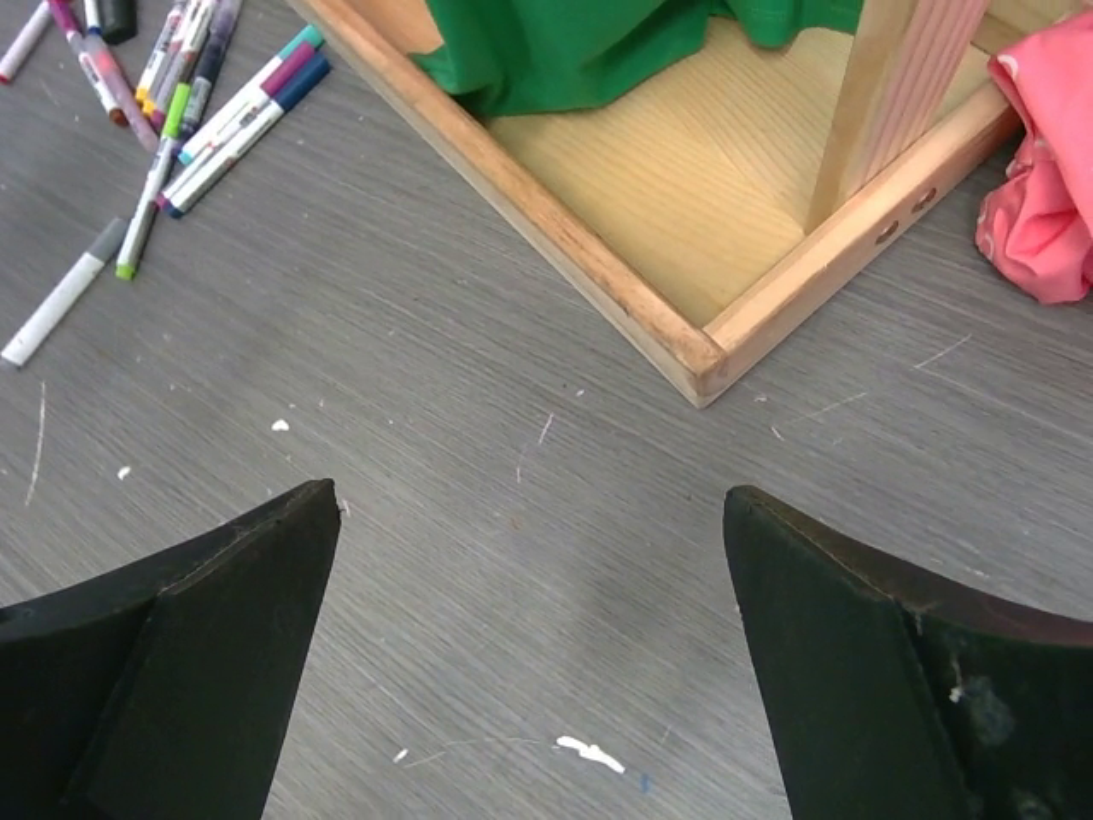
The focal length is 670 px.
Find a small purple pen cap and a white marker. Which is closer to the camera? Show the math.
Small purple pen cap: at (304, 50), depth ≈ 42.3 cm
White marker: at (36, 26), depth ≈ 50.7 cm
Compare the depths: 42.3 < 50.7
Closer to the camera: small purple pen cap
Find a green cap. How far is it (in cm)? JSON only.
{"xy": [180, 98], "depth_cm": 44.3}
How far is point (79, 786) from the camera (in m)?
0.070
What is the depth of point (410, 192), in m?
0.391
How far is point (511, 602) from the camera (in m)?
0.320
